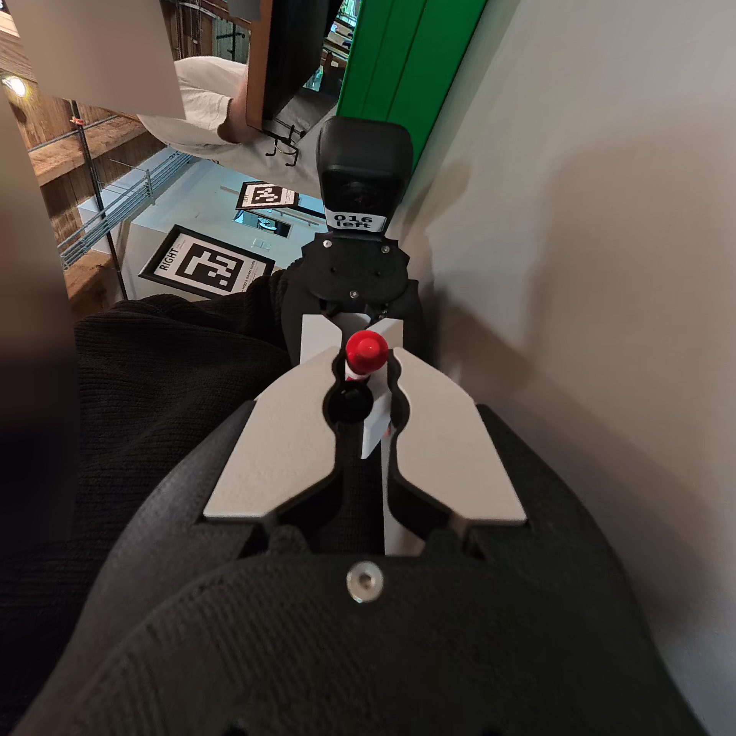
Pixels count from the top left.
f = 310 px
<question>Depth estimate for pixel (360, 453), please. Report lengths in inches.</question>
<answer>about 7.4 inches</answer>
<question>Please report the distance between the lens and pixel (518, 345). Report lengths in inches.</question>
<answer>about 5.5 inches</answer>
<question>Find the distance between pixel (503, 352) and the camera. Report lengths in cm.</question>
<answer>about 14.8 centimetres</answer>
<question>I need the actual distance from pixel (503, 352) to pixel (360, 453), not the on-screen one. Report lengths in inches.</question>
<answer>about 3.9 inches</answer>
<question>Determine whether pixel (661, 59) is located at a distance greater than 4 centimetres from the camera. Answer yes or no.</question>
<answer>yes</answer>
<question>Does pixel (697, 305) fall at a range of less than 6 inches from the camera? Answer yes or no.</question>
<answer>yes</answer>
